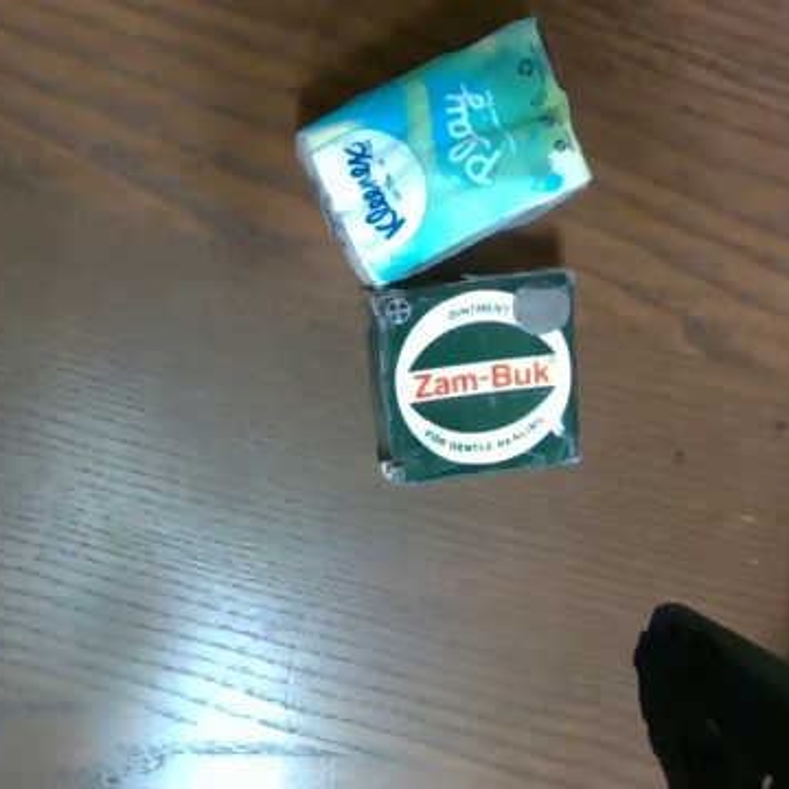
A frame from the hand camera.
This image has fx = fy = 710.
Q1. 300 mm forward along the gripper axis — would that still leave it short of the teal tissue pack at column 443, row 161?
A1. No

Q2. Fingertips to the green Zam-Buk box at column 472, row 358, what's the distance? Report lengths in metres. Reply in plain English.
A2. The straight-line distance between the gripper tips and the green Zam-Buk box at column 472, row 358 is 0.148 m.

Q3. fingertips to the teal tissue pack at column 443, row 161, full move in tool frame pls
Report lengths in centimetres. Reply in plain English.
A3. In the end effector's own frame, reaching the teal tissue pack at column 443, row 161 takes a move of 4.4 cm to the right, 4.3 cm up and 14.1 cm forward.

